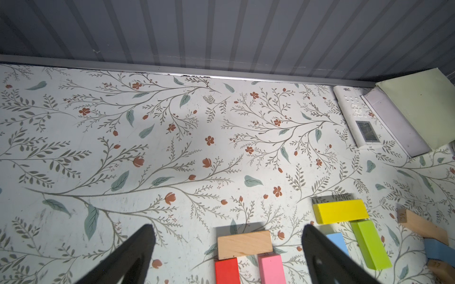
### relative position of the lime green rectangular wooden block at [376, 258] wrt fingertips in gripper coords
Report lengths in cm. Digits only. Positive means right and down and forward.
[22.4, 16.7, 7.6]

### Give the depth of the light blue block at [338, 239] relative to the camera. Report lengths in cm. Digits only.
24.0

### To line the hand up with the light blue block at [338, 239], how far left or right, and how far up or down (cm)? Digits only. Use signs: + is right and down.
[16.8, 14.4]

### How far are the pincers' tips from the yellow rectangular wooden block at [349, 210] (cm)? Digits only.
27.0

### Measured only along the gripper's pointing direction, how far away from the fingertips is the white remote at [356, 110] (cm)? Digits only.
29.2

### Quick one: lateral offset from the jaws to the white remote at [356, 110] (cm)? Digits only. Positive means right.
29.5

